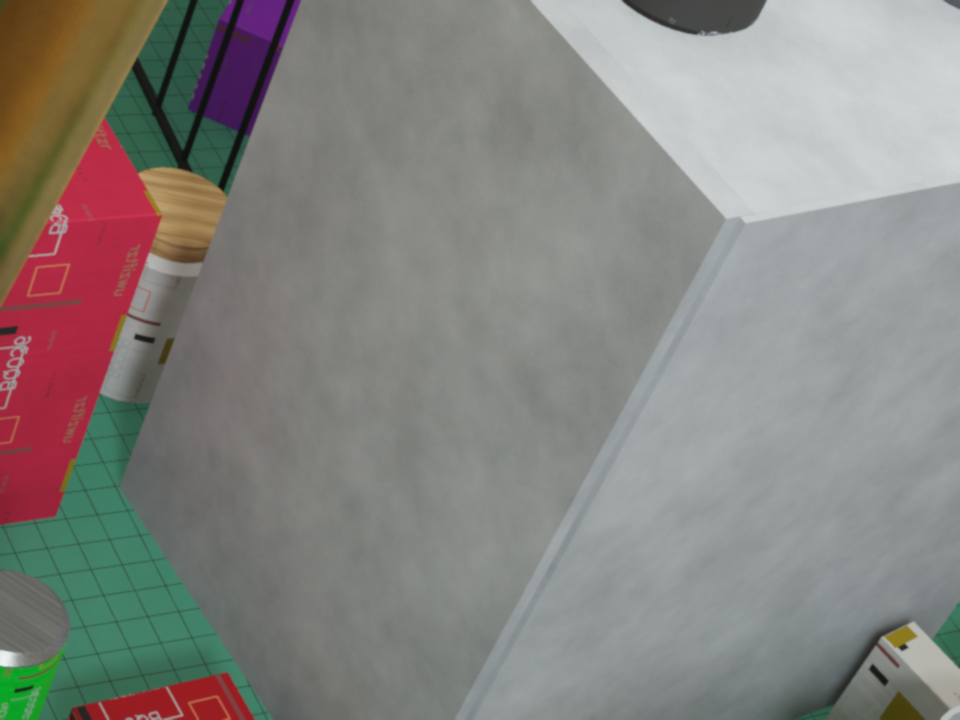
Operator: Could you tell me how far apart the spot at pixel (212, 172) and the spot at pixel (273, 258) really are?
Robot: The distance is about 38.1 cm.
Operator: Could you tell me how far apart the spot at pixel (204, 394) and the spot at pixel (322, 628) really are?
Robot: The distance is about 13.4 cm.
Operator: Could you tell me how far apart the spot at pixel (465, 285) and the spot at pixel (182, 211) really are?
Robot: The distance is about 28.9 cm.
